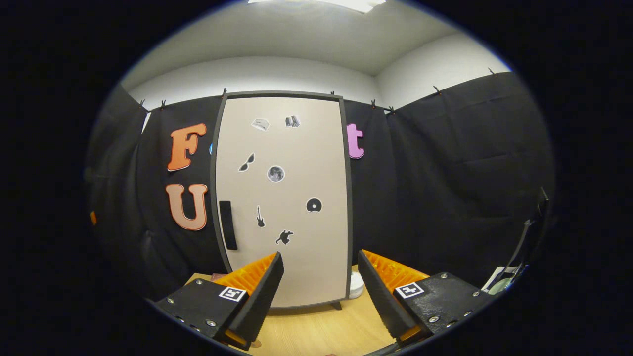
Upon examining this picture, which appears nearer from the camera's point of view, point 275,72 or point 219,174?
point 219,174

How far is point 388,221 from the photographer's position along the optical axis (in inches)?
44.64

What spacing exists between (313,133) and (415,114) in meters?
0.985

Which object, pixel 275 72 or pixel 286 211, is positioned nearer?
pixel 286 211

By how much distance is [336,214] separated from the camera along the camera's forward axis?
1.515ft

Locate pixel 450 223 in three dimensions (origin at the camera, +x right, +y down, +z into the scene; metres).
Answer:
(0.835, 0.300, 0.704)

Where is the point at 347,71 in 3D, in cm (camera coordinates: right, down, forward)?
(32.9, -139.2, 133.3)

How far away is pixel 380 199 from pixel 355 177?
26.9 centimetres

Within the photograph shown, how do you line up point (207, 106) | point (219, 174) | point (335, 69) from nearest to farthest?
point (219, 174), point (207, 106), point (335, 69)

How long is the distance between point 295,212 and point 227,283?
0.341 metres

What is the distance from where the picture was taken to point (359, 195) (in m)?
1.093

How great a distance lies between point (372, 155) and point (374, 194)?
0.326m

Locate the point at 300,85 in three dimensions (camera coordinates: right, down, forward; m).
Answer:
(-0.151, -0.974, 1.169)

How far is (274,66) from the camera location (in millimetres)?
1116

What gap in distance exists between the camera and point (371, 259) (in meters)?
0.137

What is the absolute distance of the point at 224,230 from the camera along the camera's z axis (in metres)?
0.333

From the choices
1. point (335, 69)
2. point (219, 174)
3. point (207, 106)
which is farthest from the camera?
point (335, 69)

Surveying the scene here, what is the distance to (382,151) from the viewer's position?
116.4cm

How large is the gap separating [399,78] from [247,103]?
4.918ft

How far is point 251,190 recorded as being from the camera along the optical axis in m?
0.389

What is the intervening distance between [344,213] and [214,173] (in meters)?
0.392

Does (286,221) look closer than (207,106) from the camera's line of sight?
Yes

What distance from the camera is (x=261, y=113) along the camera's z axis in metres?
0.405
